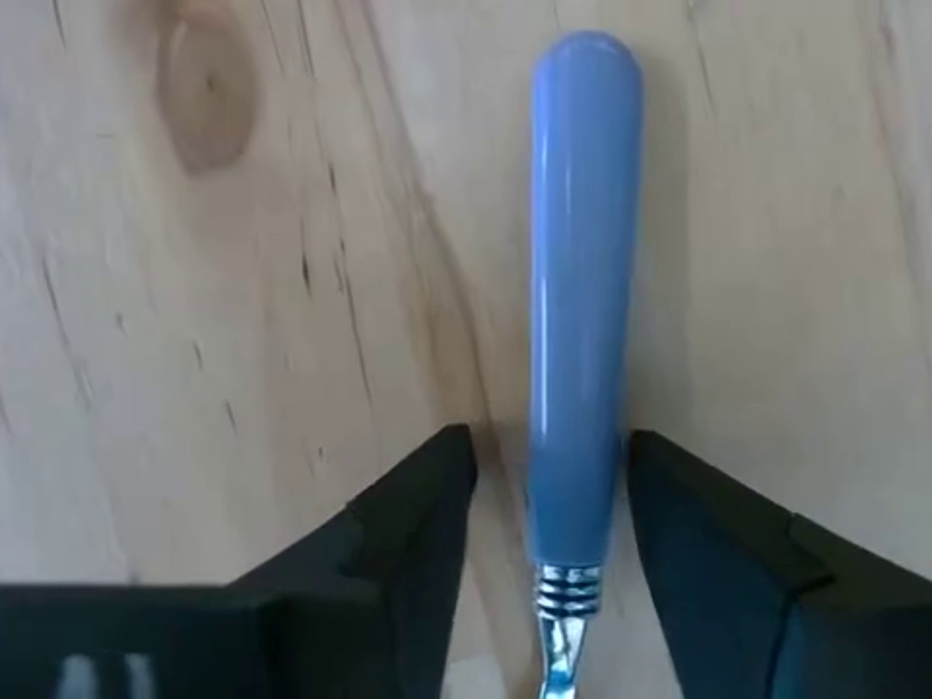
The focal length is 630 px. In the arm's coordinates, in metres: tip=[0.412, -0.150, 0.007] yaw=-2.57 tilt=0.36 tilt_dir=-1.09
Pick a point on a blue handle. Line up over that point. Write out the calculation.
Blue handle: pixel (577, 292)
Spot straight below the gripper: (560, 464)
Gap right in the image ≈ 0.002 m
Gap up in the image ≈ 0.029 m
Image right, in the arm's axes = (cos(yaw), sin(yaw)) = (cos(-2.57), sin(-2.57)) = (-0.841, -0.541)
Image up, in the arm's axes = (-sin(yaw), cos(yaw)) = (0.541, -0.841)
Move = gap right × image right + gap up × image up = 0.002 × (-0.841, -0.541) + 0.029 × (0.541, -0.841) = (0.014, -0.025) m
Target = tip + move = (0.412, -0.150) + (0.014, -0.025) = (0.426, -0.175) m
Distance to move = √(0.014² + (-0.025)²) = 0.029 m
Already lined up (within 0.02 m)? 0.029 ≥ 0.02, so no
